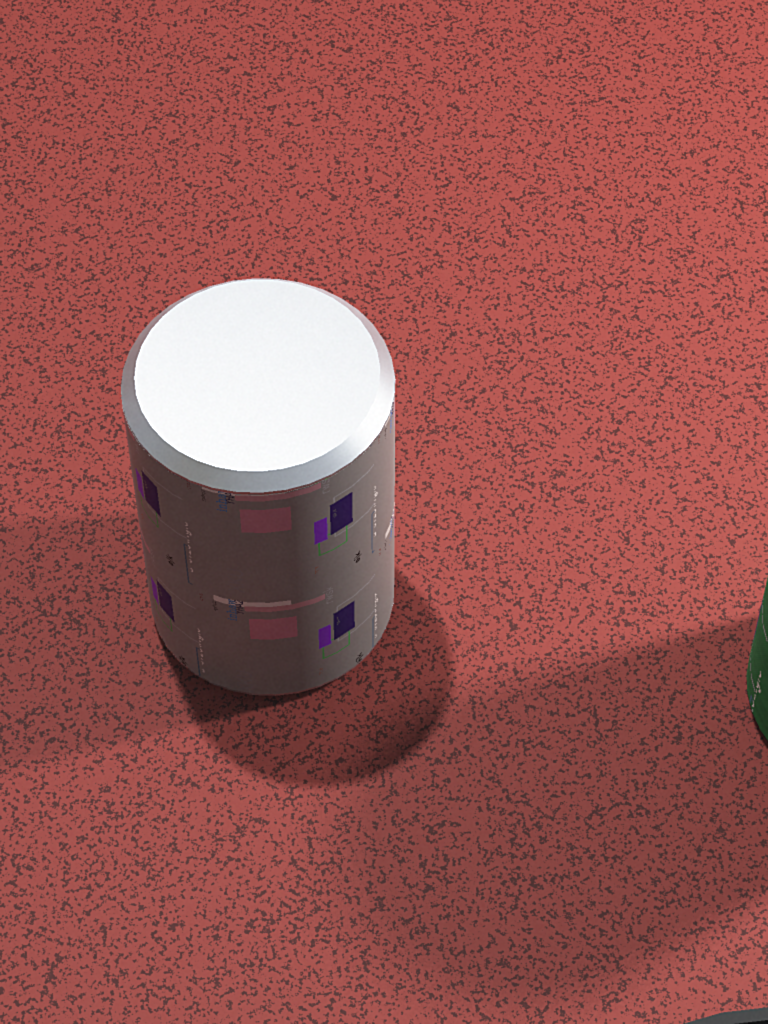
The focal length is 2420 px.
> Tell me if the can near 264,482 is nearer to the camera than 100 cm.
yes
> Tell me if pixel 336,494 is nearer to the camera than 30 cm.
no
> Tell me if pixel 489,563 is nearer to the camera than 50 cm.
no
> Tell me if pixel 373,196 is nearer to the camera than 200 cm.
yes
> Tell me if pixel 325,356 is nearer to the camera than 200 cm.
yes
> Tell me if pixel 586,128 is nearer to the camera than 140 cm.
yes
